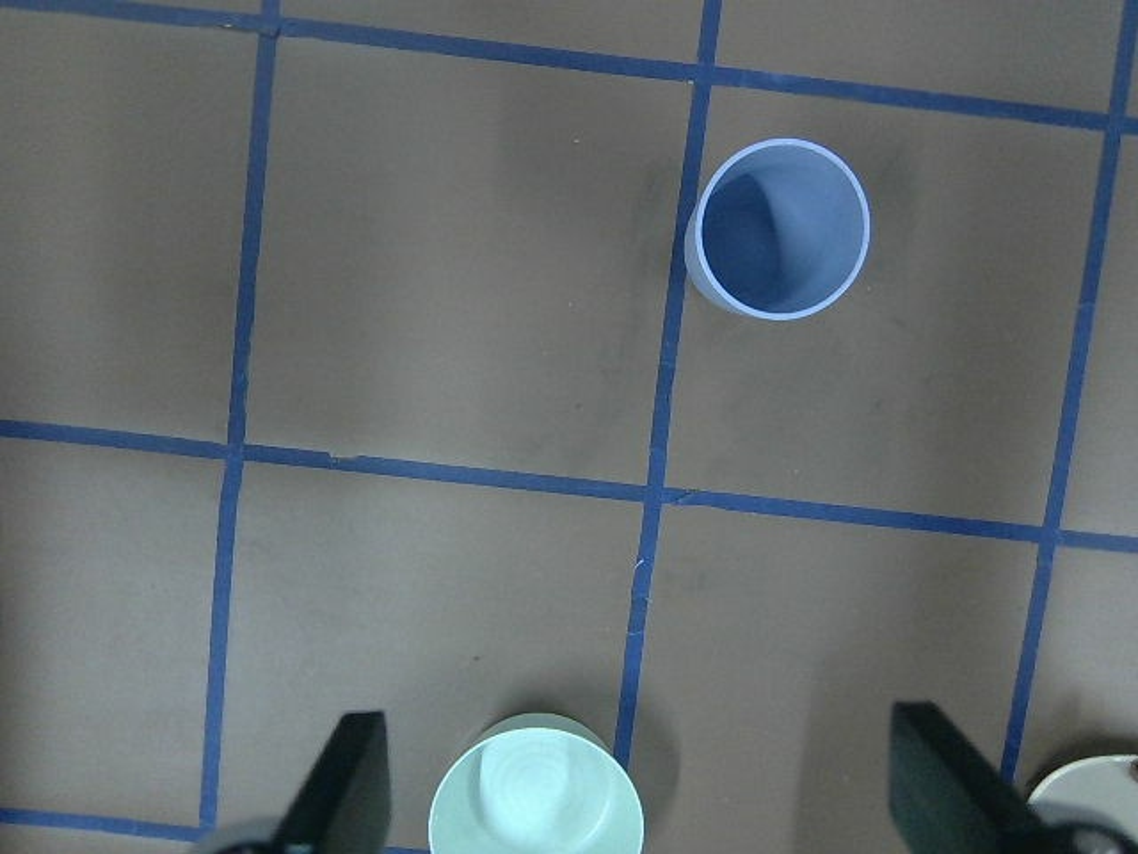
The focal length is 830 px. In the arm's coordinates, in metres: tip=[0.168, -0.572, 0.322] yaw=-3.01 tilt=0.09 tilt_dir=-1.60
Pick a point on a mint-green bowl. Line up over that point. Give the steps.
Mint-green bowl: pixel (534, 787)
Going straight down, the gripper lands at: (588, 512)
Gap right in the picture: about -0.035 m
Gap up in the picture: about -0.169 m
Picture right, in the arm's axes = (cos(yaw), sin(yaw)) = (cos(-3.01), sin(-3.01)) = (-0.991, -0.131)
Picture up, in the arm's axes = (-sin(yaw), cos(yaw)) = (0.131, -0.991)
Move = gap right * picture right + gap up * picture up = -0.035 * (-0.991, -0.131) + (-0.169) * (0.131, -0.991) = (0.013, 0.172) m
Goal = tip + move = (0.168, -0.572) + (0.013, 0.172) = (0.181, -0.400) m
Length of the move = sqrt(0.013^2 + 0.172^2) = 0.172 m
Lined up already (within 0.02 m)? 0.172 >= 0.02, so no
